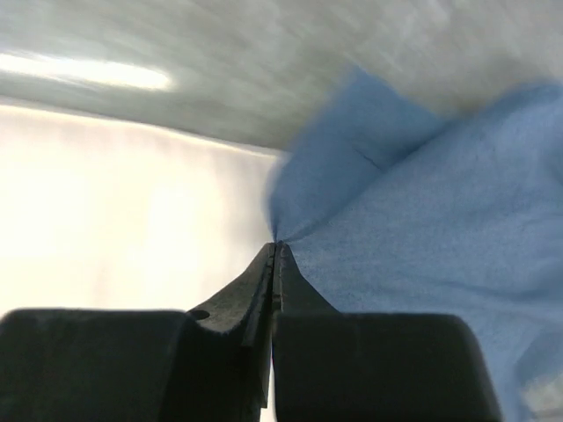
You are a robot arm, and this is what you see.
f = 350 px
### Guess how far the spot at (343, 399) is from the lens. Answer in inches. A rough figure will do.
1 inch

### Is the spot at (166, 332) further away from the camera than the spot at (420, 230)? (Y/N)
N

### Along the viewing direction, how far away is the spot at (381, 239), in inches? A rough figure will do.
10 inches

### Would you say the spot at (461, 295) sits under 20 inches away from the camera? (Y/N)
Y

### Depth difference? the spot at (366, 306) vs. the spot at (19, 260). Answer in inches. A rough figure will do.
2 inches

